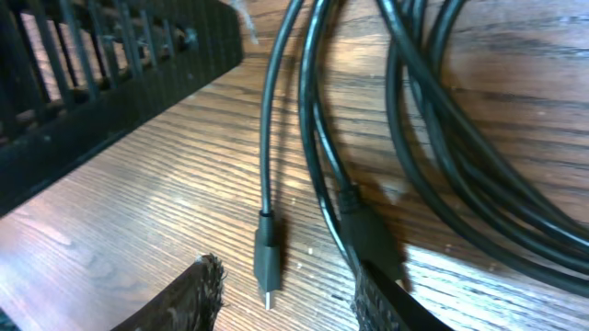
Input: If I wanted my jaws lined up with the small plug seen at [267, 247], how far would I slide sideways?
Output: 1.0 cm to the left.
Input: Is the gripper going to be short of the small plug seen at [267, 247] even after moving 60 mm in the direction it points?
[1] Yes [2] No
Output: 2
